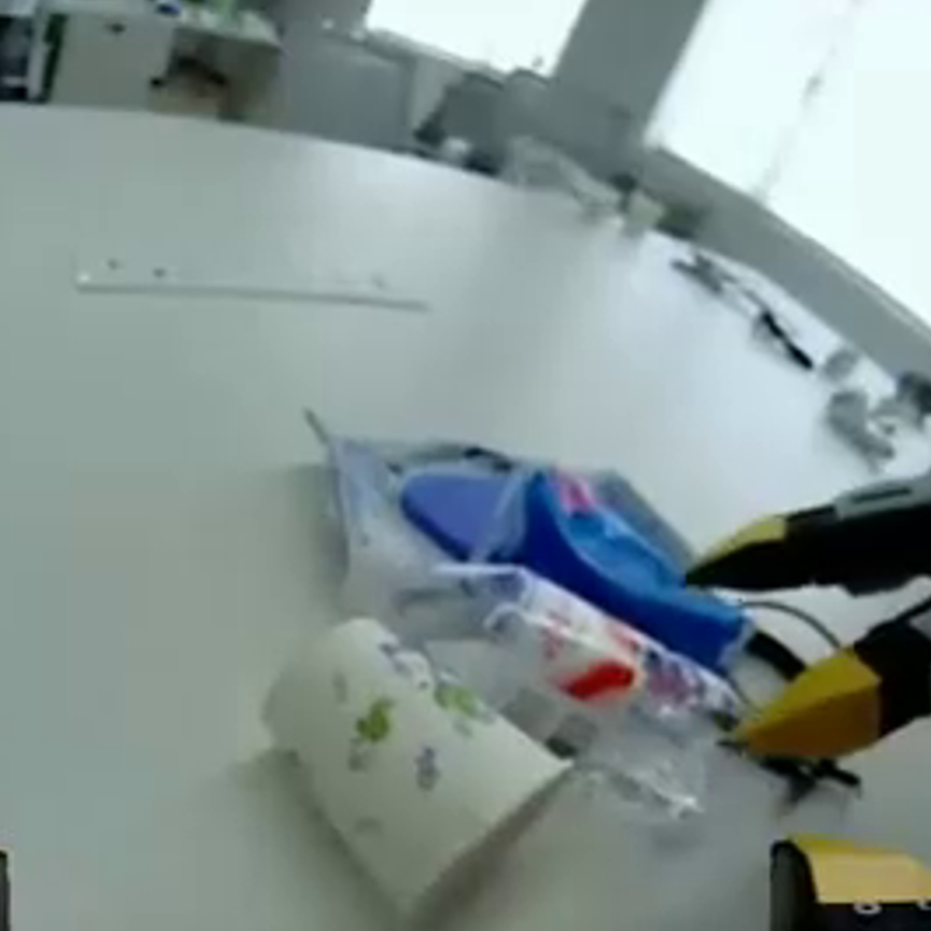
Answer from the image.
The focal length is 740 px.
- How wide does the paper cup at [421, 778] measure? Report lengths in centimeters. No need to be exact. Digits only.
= 6
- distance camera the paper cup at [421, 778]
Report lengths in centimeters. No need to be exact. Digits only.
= 19
